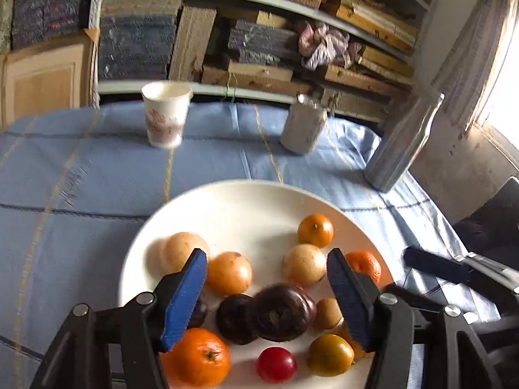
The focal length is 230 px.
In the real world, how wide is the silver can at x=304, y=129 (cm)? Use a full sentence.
The span of the silver can at x=304, y=129 from edge to edge is 6.2 centimeters.
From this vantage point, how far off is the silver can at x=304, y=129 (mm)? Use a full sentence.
The range from the camera to the silver can at x=304, y=129 is 368 millimeters.
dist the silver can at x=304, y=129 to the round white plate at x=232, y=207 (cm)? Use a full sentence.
Going straight from the silver can at x=304, y=129 to the round white plate at x=232, y=207 covers 19.6 centimeters.
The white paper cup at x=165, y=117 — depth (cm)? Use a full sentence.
The white paper cup at x=165, y=117 sits 28.6 centimeters from the camera.
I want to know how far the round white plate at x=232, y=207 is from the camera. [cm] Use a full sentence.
From where the picture was taken, the round white plate at x=232, y=207 is about 24.8 centimeters away.
